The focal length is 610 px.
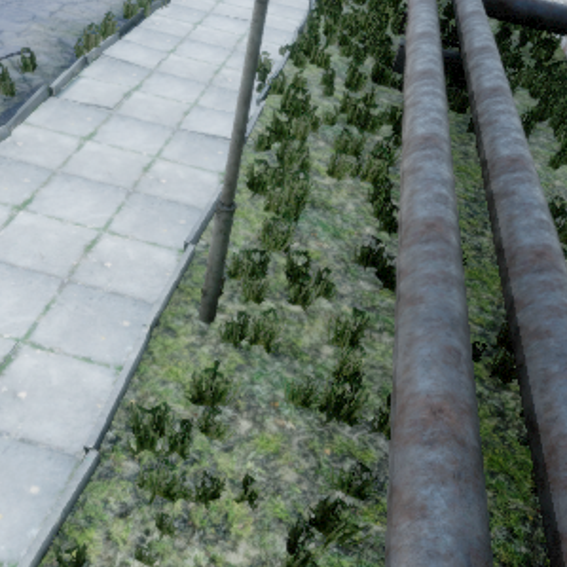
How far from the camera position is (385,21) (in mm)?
15297

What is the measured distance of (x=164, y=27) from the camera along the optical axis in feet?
42.3

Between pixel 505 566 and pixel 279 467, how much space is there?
188cm

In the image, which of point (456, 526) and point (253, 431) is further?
point (253, 431)

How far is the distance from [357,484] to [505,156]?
15.5ft

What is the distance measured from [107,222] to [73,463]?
3.40 m

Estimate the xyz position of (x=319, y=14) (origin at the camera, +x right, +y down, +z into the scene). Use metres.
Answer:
(0.70, -5.78, 14.36)

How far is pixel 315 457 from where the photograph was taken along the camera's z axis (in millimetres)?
5039

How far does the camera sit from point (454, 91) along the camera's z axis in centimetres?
1230

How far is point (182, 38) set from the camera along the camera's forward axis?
12.6 meters

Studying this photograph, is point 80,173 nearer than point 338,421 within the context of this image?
No

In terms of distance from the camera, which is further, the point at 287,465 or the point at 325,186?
the point at 325,186

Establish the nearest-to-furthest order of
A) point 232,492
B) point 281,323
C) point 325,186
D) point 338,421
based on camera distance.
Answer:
point 232,492
point 338,421
point 281,323
point 325,186

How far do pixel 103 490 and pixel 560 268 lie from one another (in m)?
4.41

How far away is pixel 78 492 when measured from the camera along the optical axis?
13.7ft

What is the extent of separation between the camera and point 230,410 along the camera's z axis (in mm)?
5240

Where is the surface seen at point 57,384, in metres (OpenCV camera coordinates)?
(-1.97, 0.89, 5.04)

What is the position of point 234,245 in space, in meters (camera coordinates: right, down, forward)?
(-0.61, -0.40, 7.28)

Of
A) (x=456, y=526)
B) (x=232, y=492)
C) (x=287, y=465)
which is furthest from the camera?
(x=287, y=465)

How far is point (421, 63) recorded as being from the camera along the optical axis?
32.4ft

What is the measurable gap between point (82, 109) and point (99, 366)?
5.38 m

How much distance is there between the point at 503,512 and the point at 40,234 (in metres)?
5.41

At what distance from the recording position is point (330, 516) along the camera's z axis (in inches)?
176
